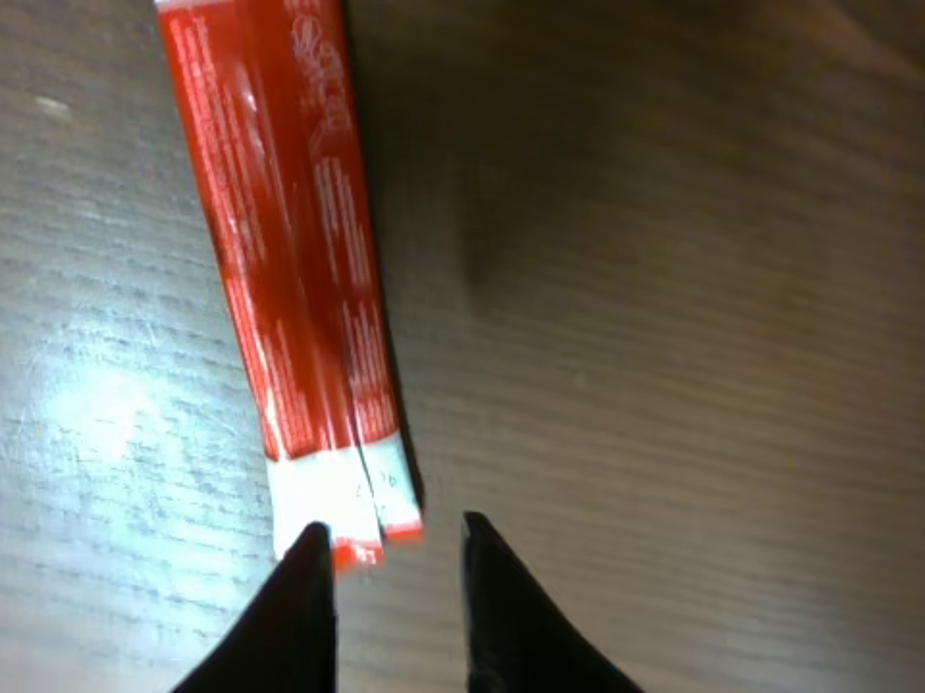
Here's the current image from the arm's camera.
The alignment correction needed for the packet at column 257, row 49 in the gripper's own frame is 2.1 centimeters left and 7.3 centimeters up.
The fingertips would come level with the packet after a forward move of 4.2 centimeters.
